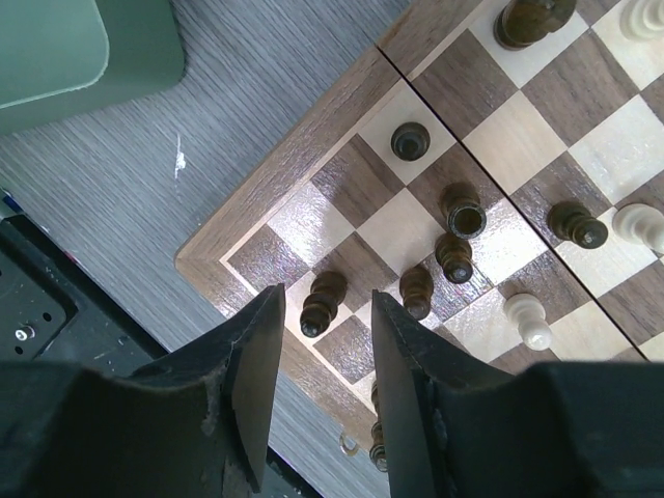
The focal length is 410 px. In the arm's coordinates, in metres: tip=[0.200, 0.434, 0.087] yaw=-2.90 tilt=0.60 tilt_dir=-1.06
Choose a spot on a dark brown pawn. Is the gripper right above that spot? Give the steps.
Dark brown pawn: pixel (328, 287)
Spot straight below the gripper: (344, 260)
Error right in the picture ≈ -0.005 m
Error up in the picture ≈ -0.009 m
Picture right, in the arm's axes = (cos(yaw), sin(yaw)) = (cos(-2.90), sin(-2.90)) = (-0.971, -0.239)
Picture up, in the arm's axes = (-sin(yaw), cos(yaw)) = (0.239, -0.971)
Move = error right × picture right + error up × picture up = -0.005 × (-0.971, -0.239) + (-0.009) × (0.239, -0.971) = (0.003, 0.010) m
Goal = tip + move = (0.200, 0.434) + (0.003, 0.010) = (0.203, 0.444) m
Distance to move = √(0.003² + 0.010²) = 0.010 m
Lined up (within 0.02 m)? 0.010 < 0.02, so yes
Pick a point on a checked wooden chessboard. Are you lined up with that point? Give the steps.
Checked wooden chessboard: pixel (554, 121)
Spot straight below the gripper: (344, 260)
Error right in the picture ≈ 0.082 m
Error up in the picture ≈ 0.063 m
Picture right, in the arm's axes = (cos(yaw), sin(yaw)) = (cos(-2.90), sin(-2.90)) = (-0.971, -0.239)
Picture up, in the arm's axes = (-sin(yaw), cos(yaw)) = (0.239, -0.971)
Move = error right × picture right + error up × picture up = 0.082 × (-0.971, -0.239) + 0.063 × (0.239, -0.971) = (-0.065, -0.081) m
Goal = tip + move = (0.200, 0.434) + (-0.065, -0.081) = (0.135, 0.353) m
Distance to move = √((-0.065)² + (-0.081)²) = 0.104 m
Lined up (within 0.02 m)? 0.104 ≥ 0.02, so no
